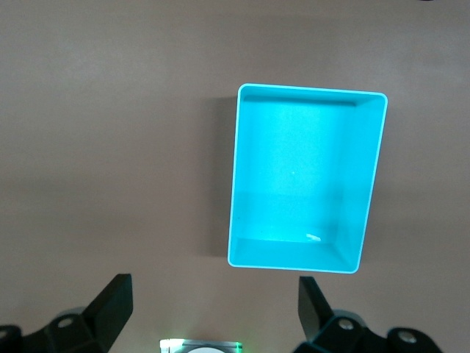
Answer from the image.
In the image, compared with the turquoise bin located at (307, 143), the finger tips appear lower.
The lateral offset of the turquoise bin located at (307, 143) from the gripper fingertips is 154 millimeters right.
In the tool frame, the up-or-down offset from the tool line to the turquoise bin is 81 millimeters up.
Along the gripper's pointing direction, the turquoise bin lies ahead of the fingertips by 408 millimeters.
